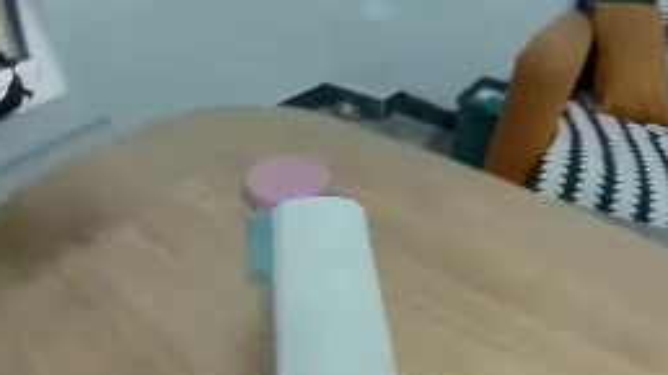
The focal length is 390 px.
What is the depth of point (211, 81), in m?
1.060
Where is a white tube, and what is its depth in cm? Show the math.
Location: (327, 327)
Opposite edges: (276, 367), (394, 354)
Apparent size = sqrt((394 - 276)^2 + (367 - 354)^2) = 119 px
Real size ≈ 3.4 cm
Depth = focal length * real size / apparent size = 390 * 3.4 / 119 = 11.1 cm
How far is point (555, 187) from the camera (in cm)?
61.9
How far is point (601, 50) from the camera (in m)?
0.802
